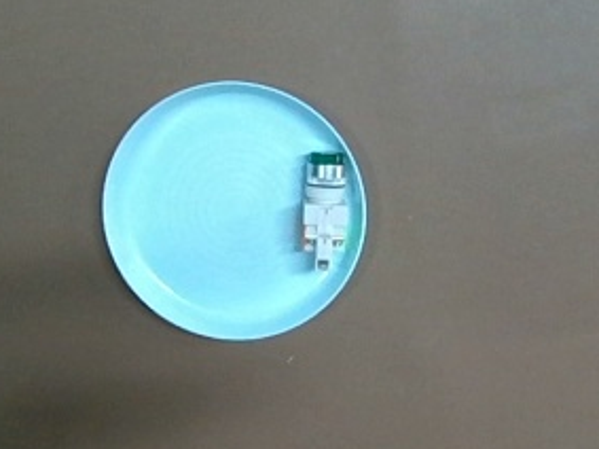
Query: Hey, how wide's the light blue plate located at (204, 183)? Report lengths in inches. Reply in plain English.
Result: My estimate is 7.3 inches.
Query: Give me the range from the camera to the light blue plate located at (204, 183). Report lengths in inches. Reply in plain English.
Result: 23.0 inches from the camera.
